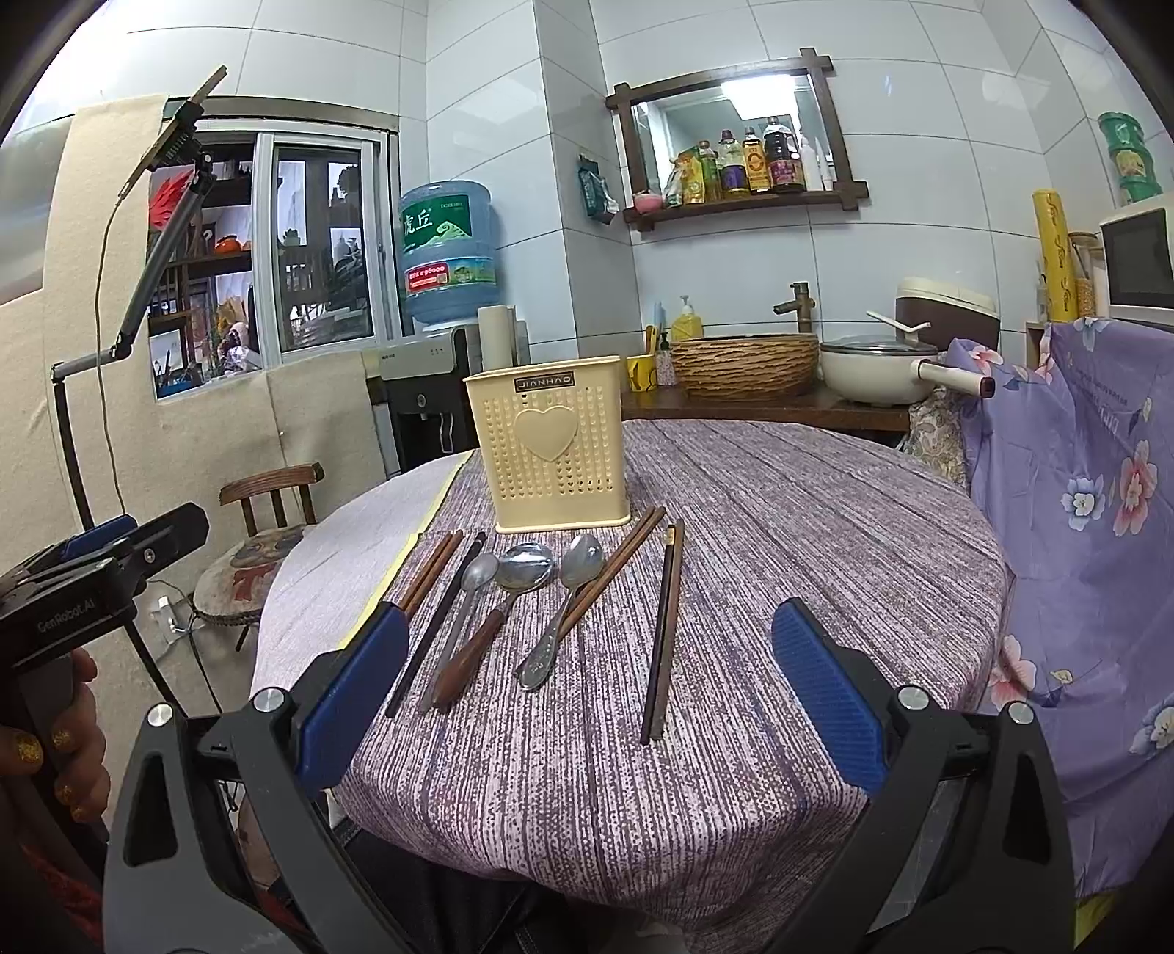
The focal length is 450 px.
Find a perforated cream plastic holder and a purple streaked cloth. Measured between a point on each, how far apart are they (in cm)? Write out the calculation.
Perforated cream plastic holder: at (548, 422), depth ≈ 39.8 cm
Purple streaked cloth: at (711, 829), depth ≈ 13.1 cm
Difference across the image ≈ 20.3 cm
Depth difference = 39.8 − 13.1 = 26.7 cm
Straight-line distance = √(difference across the image² + depth difference²) = √(20.3² + 26.7²) = 33.5 cm
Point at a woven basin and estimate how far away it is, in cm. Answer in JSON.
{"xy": [756, 365], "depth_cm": 90.9}
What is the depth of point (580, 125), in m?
1.074
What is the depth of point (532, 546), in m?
0.355
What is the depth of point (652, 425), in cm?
81.9
